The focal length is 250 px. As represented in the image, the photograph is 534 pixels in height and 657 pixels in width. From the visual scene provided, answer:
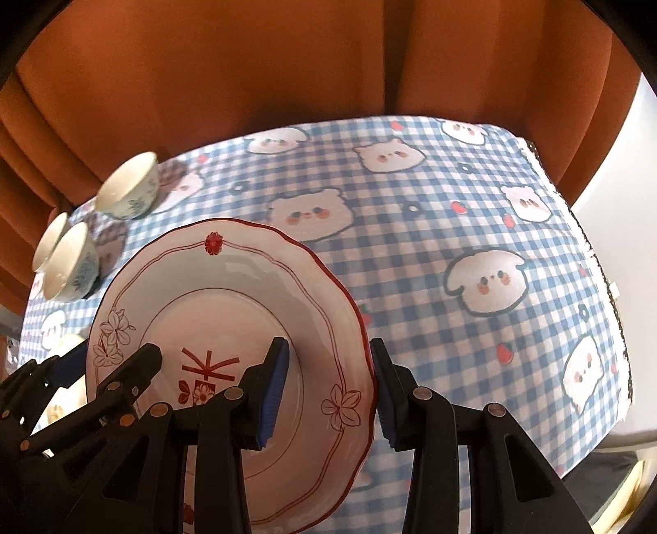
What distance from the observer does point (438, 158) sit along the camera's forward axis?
12.86 inches

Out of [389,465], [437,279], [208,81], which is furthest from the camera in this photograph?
[208,81]

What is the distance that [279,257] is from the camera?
123mm

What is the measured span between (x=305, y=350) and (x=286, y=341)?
0.40 inches

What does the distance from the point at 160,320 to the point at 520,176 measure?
51.7 centimetres

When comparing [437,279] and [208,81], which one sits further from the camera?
[208,81]

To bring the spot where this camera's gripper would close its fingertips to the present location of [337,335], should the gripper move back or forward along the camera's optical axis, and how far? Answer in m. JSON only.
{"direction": "back", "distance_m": 0.024}

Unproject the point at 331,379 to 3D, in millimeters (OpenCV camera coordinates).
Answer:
(2, 42, 103)

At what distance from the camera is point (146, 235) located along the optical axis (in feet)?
0.971

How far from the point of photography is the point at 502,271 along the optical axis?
0.236 meters

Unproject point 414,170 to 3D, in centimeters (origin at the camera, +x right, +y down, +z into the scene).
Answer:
(12.3, -15.6, 31.5)

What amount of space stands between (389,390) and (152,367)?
13.0cm

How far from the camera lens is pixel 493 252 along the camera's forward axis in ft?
0.815

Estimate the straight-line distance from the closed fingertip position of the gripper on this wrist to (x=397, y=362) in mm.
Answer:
102

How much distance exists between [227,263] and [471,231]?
0.267 meters

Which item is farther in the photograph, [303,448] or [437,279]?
[437,279]

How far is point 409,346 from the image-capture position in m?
0.211

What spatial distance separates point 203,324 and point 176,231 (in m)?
0.058

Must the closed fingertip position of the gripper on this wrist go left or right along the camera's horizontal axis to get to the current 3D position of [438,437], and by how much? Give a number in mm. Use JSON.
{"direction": "right", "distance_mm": 30}

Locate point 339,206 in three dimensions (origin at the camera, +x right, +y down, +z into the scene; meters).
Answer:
(0.015, -0.088, 0.289)

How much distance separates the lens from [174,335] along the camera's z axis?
0.135 metres

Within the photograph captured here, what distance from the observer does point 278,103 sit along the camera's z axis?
0.332 m

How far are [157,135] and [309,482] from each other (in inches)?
20.51

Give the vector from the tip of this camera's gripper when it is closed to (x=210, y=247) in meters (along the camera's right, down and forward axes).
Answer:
(-0.066, -0.056, 0.002)

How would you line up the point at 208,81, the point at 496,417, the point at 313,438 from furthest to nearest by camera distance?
the point at 208,81, the point at 313,438, the point at 496,417

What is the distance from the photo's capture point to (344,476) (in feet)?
0.264

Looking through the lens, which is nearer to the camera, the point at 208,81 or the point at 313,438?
the point at 313,438
